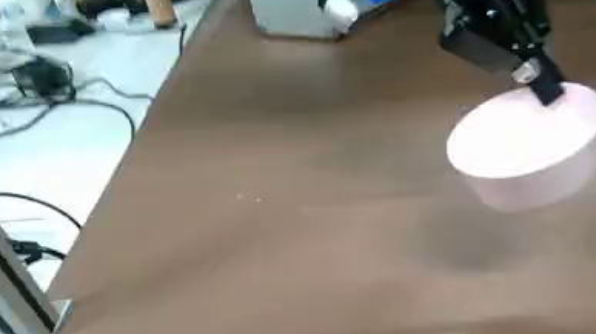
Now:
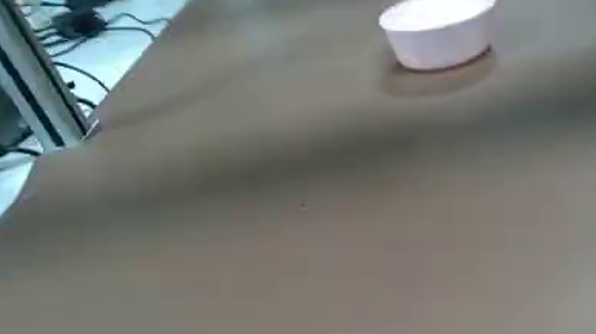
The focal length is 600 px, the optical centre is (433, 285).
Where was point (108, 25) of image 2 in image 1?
[80, 93]
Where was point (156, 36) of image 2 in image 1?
[136, 129]
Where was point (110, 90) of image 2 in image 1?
[81, 227]
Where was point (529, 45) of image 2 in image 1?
[579, 287]
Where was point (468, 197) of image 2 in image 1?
out of view
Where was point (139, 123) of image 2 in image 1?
[116, 314]
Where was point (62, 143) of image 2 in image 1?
out of view
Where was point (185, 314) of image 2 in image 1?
out of view
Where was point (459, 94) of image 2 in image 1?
out of view
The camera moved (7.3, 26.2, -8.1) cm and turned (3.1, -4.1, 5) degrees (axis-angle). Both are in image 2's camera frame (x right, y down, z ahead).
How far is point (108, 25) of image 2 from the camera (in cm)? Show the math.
Same point in image 1: (80, 93)
Lens distortion: small
Without the rotation = (80, 93) rotated by (-3.1, 4.1, -5) degrees = (127, 163)
Shift in y = 163 - 25 = 138 px
Pixels from centre = 163 - 285 = -122 px
Depth = (focal length * move down - pixels from centre * move ahead) / shift = (600 * 26.2 - (-122) * (-8.1)) / 138 = (15720 - 988.2) / 138 = 14731.8 / 138 = 106.8 cm
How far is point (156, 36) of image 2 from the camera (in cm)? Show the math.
Same point in image 1: (136, 129)
Lens distortion: small
Without the rotation = (136, 129) rotated by (-3.1, 4.1, -5) degrees = (180, 191)
Shift in y = 191 - 36 = 155 px
Pixels from centre = 191 - 285 = -94 px
Depth = (focal length * move down - pixels from centre * move ahead) / shift = (600 * 26.2 - (-94) * (-8.1)) / 155 = (15720 - 761.4) / 155 = 14958.6 / 155 = 96.5 cm
